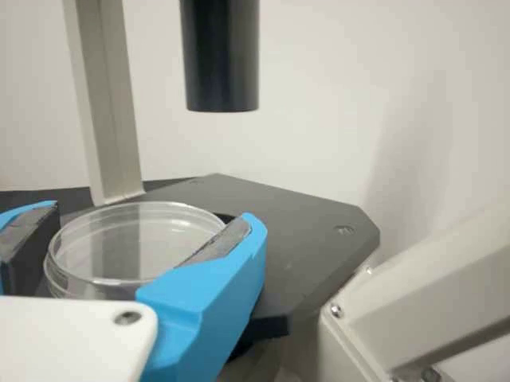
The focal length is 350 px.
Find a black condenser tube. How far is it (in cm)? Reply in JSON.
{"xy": [219, 52], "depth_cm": 19.0}
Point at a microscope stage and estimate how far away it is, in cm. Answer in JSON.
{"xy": [304, 230], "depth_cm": 22.4}
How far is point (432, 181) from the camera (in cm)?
35.3
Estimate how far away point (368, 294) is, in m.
0.16
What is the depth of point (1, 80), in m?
0.81
